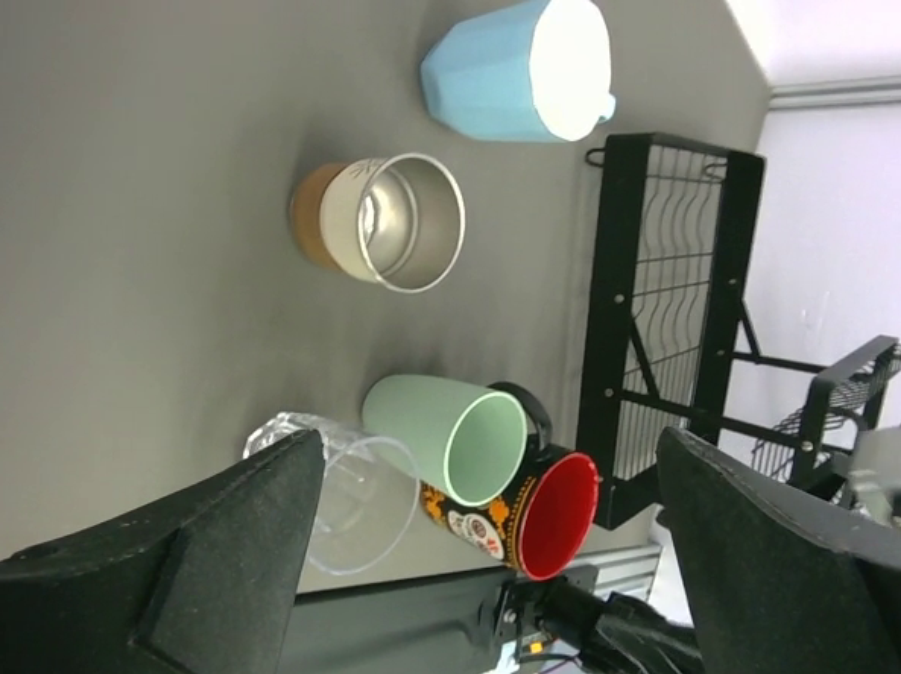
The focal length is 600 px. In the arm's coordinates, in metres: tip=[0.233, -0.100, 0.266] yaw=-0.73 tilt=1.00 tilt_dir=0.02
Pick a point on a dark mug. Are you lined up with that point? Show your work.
Dark mug: at (535, 542)
Going straight down, the gripper lands at: (134, 321)
Error right in the picture ~ 0.248 m
Error up in the picture ~ -0.213 m
Picture right, in the arm's axes = (cos(yaw), sin(yaw)) = (cos(-0.73), sin(-0.73)) = (0.745, -0.667)
Picture up, in the arm's axes = (-sin(yaw), cos(yaw)) = (0.667, 0.745)
Move = error right * picture right + error up * picture up = 0.248 * (0.745, -0.667) + (-0.213) * (0.667, 0.745) = (0.043, -0.324) m
Target = tip + move = (0.233, -0.100) + (0.043, -0.324) = (0.276, -0.424) m
Length of the move = sqrt(0.043**2 + (-0.324)**2) = 0.327 m
Lined up (within 0.02 m)? 0.327 >= 0.02, so no
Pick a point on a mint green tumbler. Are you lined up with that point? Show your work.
Mint green tumbler: at (448, 428)
Going straight down, the gripper lands at: (134, 321)
Error right in the picture ~ 0.135 m
Error up in the picture ~ -0.074 m
Picture right, in the arm's axes = (cos(yaw), sin(yaw)) = (cos(-0.73), sin(-0.73)) = (0.745, -0.667)
Picture up, in the arm's axes = (-sin(yaw), cos(yaw)) = (0.667, 0.745)
Move = error right * picture right + error up * picture up = 0.135 * (0.745, -0.667) + (-0.074) * (0.667, 0.745) = (0.051, -0.145) m
Target = tip + move = (0.233, -0.100) + (0.051, -0.145) = (0.284, -0.245) m
Length of the move = sqrt(0.051**2 + (-0.145)**2) = 0.154 m
Lined up (within 0.02 m)? 0.154 >= 0.02, so no
